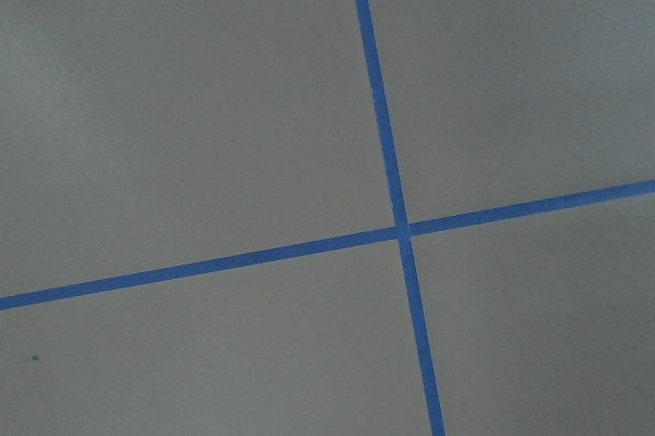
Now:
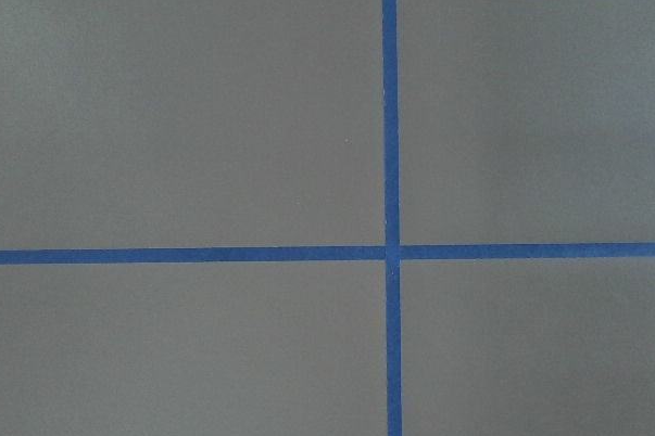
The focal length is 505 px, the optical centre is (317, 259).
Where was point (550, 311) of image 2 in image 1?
[552, 260]
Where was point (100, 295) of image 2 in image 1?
[154, 311]
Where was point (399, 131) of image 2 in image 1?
[390, 123]
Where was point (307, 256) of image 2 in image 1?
[328, 247]
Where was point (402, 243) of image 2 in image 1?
[410, 221]
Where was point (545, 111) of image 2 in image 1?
[519, 81]
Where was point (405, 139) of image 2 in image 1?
[397, 128]
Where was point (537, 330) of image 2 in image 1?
[542, 278]
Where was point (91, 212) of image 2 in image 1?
[133, 240]
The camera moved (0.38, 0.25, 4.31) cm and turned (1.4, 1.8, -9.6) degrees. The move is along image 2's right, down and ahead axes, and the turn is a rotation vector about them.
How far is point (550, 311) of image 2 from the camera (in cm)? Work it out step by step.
In image 1: (552, 260)
Lens distortion: small
With the camera's turn undone = (552, 260) rotated by (-1.4, -1.8, 9.6) degrees = (529, 310)
Parallax in x = 529 − 550 = -21 px
Pixels from centre = 529 − 317 = 212 px
Depth = (focal length × move right − pixels from centre × move ahead) / parallax = (505 × 0.38 − 212 × 4.31) / (-21) = (191.9 − 913.72) / (-21) = -721.82 / (-21) = 34.4 cm
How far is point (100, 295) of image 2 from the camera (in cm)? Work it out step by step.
In image 1: (154, 311)
Lens distortion: small
With the camera's turn undone = (154, 311) rotated by (-1.4, -1.8, 9.6) degrees = (128, 294)
Parallax in x = 128 − 100 = 28 px
Pixels from centre = 128 − 317 = -189 px
Depth = (focal length × move right − pixels from centre × move ahead) / parallax = (505 × 0.38 − (-189) × 4.31) / 28 = (191.9 − (-814.59)) / 28 = 1006.49 / 28 = 35.9 cm
